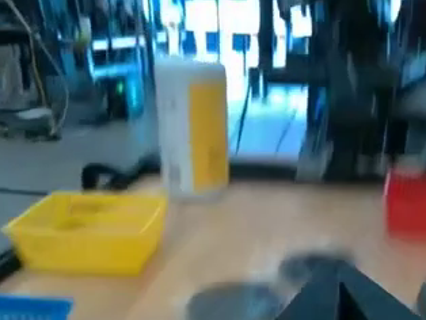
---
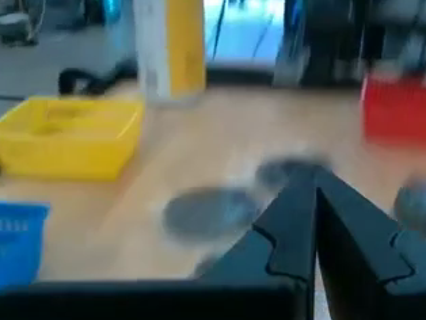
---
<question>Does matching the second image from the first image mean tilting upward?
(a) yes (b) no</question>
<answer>b</answer>
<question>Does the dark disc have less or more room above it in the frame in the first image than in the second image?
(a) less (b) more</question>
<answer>b</answer>
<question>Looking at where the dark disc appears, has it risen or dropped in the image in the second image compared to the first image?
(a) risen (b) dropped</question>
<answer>a</answer>
